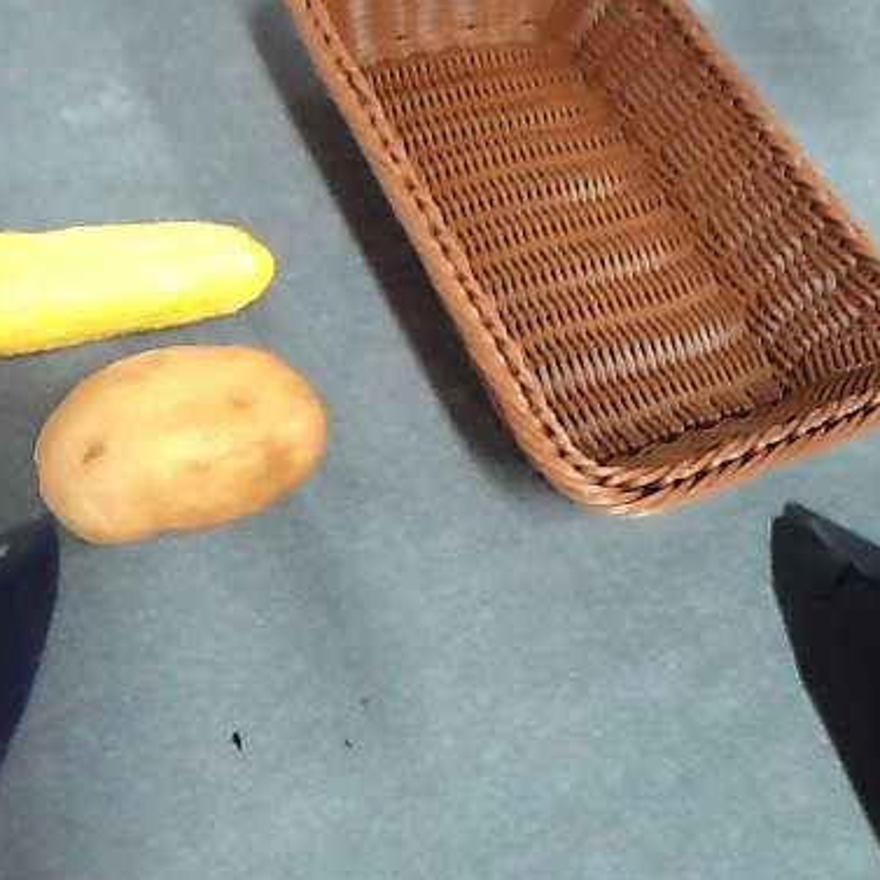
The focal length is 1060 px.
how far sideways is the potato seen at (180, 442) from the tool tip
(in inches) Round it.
3 inches to the left.

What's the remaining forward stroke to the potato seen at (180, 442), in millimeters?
~179 millimeters.

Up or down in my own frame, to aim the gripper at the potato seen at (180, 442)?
Down.

